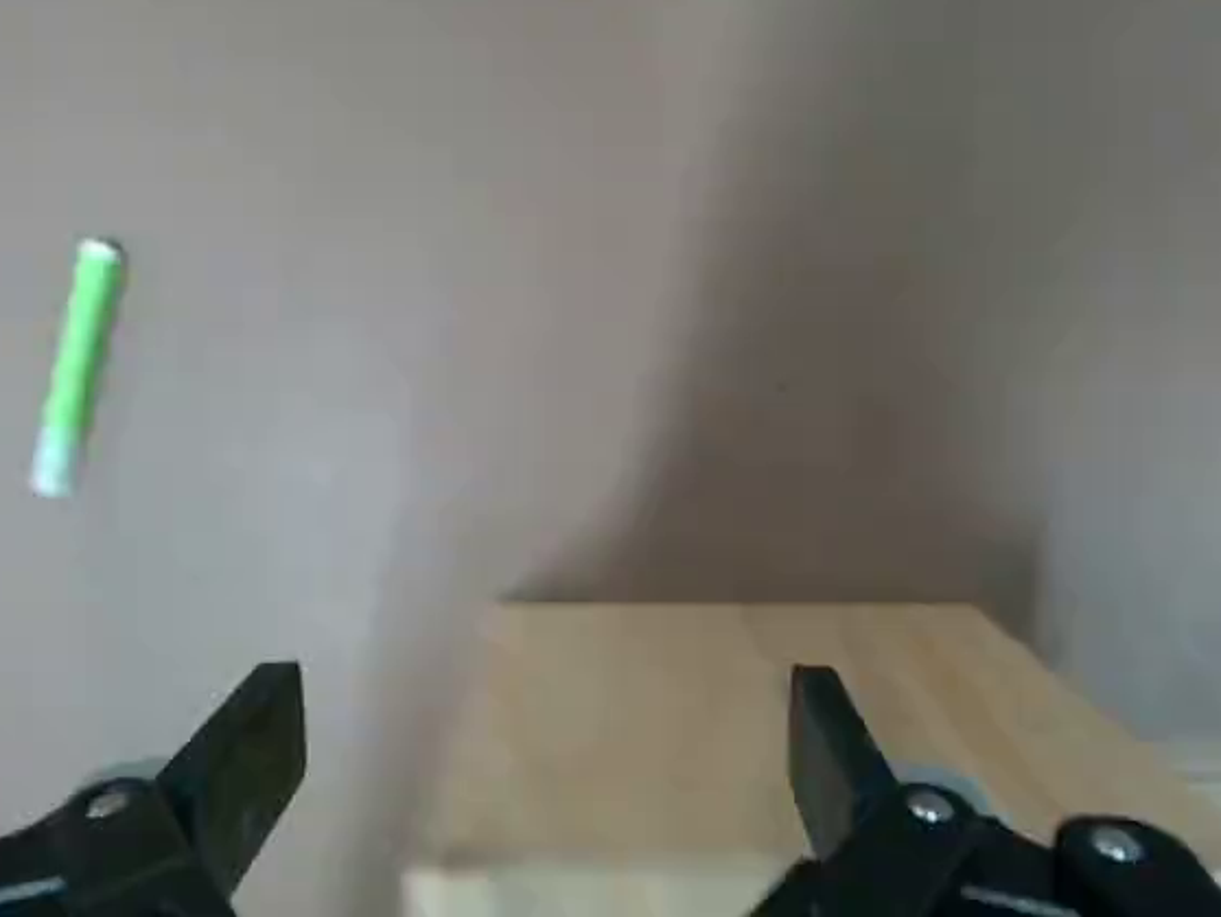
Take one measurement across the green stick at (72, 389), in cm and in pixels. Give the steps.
Real size ≈ 13.3 cm
Endpoints: (48, 498), (107, 240)
Size in the image = sqrt((107 - 48)^2 + (498 - 240)^2) = 265 px
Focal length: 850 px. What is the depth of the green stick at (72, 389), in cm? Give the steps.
Depth = focal length * real size / size in the image = 850 * 13.3 / 265 = 42.7 cm
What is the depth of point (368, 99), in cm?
39.7
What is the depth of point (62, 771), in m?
0.44
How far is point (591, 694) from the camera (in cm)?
34.6
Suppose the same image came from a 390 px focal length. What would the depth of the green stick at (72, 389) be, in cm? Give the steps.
Depth = focal length * real size / size in the image = 390 * 13.3 / 265 = 19.6 cm
